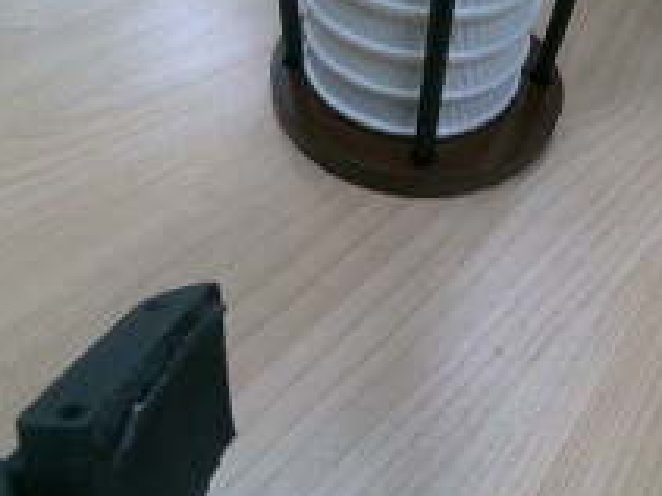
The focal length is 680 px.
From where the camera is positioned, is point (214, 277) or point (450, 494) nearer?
point (450, 494)

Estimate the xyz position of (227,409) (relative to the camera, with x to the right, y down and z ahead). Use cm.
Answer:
(-1.5, 2.4, 10.0)

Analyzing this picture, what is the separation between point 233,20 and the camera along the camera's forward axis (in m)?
0.286

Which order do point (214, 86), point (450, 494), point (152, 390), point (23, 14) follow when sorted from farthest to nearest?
1. point (23, 14)
2. point (214, 86)
3. point (450, 494)
4. point (152, 390)

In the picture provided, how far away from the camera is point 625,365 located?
19.0cm

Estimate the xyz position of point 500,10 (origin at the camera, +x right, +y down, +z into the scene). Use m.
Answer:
(0.049, -0.068, 0.196)

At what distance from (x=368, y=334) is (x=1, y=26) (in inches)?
7.67

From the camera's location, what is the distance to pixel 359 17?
20.4 cm

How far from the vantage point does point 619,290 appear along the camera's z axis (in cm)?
20.6

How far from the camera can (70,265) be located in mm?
211

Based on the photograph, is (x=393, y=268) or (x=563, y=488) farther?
(x=393, y=268)

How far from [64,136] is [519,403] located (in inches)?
6.87

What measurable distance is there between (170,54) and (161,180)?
0.065 m

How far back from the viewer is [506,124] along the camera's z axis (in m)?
0.236

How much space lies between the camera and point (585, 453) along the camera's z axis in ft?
0.569

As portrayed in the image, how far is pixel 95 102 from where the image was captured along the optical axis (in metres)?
0.255

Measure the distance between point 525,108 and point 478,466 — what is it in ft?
0.430

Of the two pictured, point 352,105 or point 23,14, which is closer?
point 352,105

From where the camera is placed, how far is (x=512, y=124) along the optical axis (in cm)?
23.6

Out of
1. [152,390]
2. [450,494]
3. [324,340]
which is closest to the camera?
[152,390]

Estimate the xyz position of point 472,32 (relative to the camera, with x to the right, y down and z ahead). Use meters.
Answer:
(0.042, -0.063, 0.200)

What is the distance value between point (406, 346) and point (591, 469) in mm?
60
